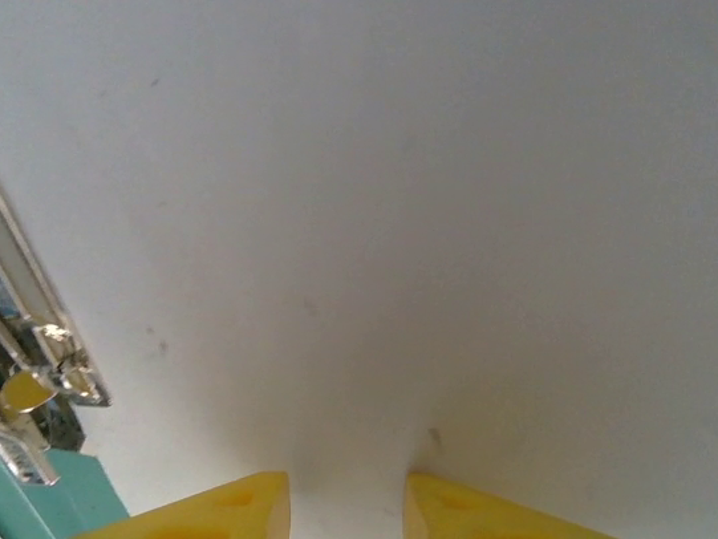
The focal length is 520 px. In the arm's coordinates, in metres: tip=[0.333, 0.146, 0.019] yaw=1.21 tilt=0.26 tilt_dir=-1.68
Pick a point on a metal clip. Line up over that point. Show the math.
Metal clip: at (4, 353)
Going straight down, the gripper lands at: (349, 488)
Offset right in the picture ≈ -0.067 m
Offset up in the picture ≈ 0.020 m
Picture right, in the arm's axes = (cos(yaw), sin(yaw)) = (cos(1.21), sin(1.21)) = (0.353, 0.936)
Picture up, in the arm's axes = (-sin(yaw), cos(yaw)) = (-0.936, 0.353)
Move = offset right * picture right + offset up * picture up = -0.067 * (0.353, 0.936) + 0.020 * (-0.936, 0.353) = (-0.042, -0.056) m
Goal = tip + move = (0.333, 0.146) + (-0.042, -0.056) = (0.291, 0.090) m
Length of the move = sqrt((-0.042)^2 + (-0.056)^2) = 0.070 m
Lined up before the move (within 0.02 m)? 0.070 >= 0.02, so no
